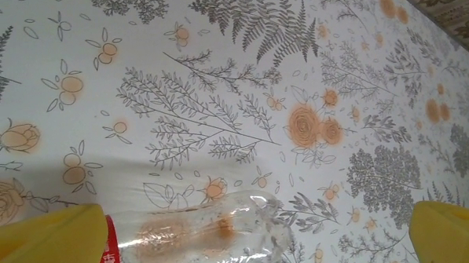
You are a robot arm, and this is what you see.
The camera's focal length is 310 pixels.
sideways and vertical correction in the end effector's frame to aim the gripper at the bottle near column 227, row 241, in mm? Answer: Left 22mm, then down 140mm.
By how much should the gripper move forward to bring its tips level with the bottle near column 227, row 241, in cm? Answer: 10.8cm.
